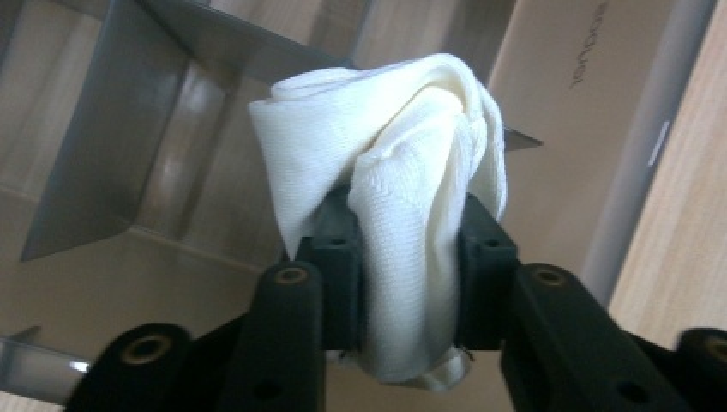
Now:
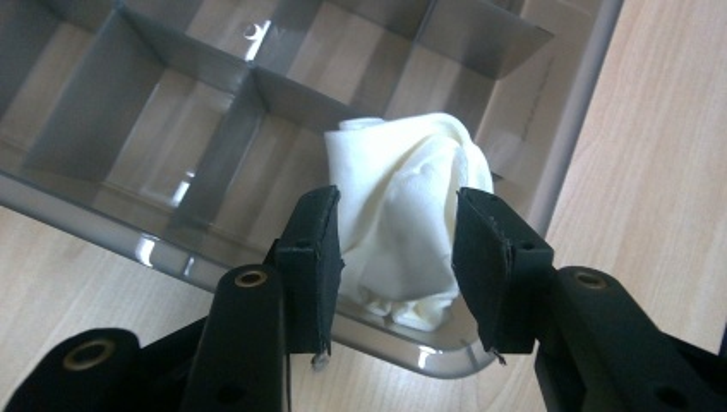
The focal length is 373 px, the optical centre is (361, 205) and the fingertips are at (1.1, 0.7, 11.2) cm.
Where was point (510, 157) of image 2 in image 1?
[553, 110]
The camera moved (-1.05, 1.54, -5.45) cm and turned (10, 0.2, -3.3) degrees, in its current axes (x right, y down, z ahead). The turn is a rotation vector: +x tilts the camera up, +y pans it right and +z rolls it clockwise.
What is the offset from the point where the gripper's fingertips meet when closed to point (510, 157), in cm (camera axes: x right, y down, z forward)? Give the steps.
In image 1: (553, 110)
Lens distortion: small
Corrected for the turn = (553, 110) rotated by (-10, -0.2, 3.3) degrees = (550, 188)
Shift in x = 550 − 510 = 40 px
Pixels from centre = 550 − 361 = 189 px
Depth = (focal length × move right − pixels from centre × move ahead) ÷ shift = (373 × (-1.05) − 189 × (-5.45)) ÷ 40 = (-391.65 − (-1030.05)) ÷ 40 = 638.4 ÷ 40 = 16.0 cm
Right of the camera = (x − centre x) × depth ÷ focal length = (510 − 361) × 16.0 ÷ 373 = 6.4 cm
Down from the camera = (y − centre y) × depth ÷ focal length = (157 − 205) × 16.0 ÷ 373 = -2.1 cm
Offset = (right, down, depth) − fingertips = (6.4, -2.1, 16.0) − (1.1, 0.7, 11.2) = (5.3, -2.8, 4.8) cm
Would closing now pinch that exact spot? no
